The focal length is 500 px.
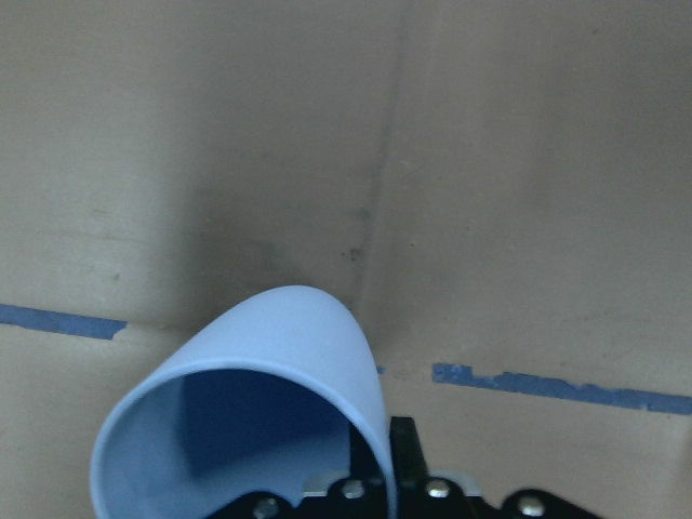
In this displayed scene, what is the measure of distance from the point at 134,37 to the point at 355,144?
10.3 cm

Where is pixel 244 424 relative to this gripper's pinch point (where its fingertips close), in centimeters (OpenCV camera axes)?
(-5.5, 0.9, 4.3)

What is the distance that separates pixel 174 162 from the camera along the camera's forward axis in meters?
0.221

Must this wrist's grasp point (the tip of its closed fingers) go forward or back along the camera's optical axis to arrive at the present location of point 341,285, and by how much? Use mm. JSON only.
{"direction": "forward", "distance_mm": 74}

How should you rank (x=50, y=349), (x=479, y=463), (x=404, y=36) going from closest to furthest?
(x=404, y=36), (x=50, y=349), (x=479, y=463)

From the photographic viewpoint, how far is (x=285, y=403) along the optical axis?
0.224 m

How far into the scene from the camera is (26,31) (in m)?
0.209

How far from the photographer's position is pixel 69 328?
23.4 centimetres

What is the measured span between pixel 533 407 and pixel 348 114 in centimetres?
16.9

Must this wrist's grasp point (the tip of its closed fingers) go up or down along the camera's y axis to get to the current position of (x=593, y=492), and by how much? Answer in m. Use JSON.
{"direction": "down", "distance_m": 0.064}

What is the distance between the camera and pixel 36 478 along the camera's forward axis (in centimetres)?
24.8

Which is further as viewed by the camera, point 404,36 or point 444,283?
point 444,283

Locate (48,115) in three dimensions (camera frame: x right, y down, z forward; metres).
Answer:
(-0.131, -0.062, 0.215)

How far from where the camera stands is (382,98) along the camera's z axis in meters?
0.219

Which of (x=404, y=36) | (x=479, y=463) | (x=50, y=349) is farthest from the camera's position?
(x=479, y=463)

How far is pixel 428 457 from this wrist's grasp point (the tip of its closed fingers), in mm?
106

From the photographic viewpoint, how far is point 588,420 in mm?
253

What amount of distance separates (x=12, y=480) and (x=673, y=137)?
1.172 feet

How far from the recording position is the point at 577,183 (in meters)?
0.230

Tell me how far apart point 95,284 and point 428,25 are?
0.189 metres

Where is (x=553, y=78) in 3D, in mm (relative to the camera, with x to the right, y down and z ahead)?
(89, -80, 221)

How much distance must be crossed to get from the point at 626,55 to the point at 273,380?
8.45 inches

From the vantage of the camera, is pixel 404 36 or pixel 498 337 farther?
pixel 498 337

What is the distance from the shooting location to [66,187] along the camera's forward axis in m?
0.221

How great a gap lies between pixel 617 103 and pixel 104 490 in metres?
0.244

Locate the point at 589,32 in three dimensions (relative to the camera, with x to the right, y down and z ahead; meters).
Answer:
(0.104, -0.099, 0.218)

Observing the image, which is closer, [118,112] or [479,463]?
[118,112]
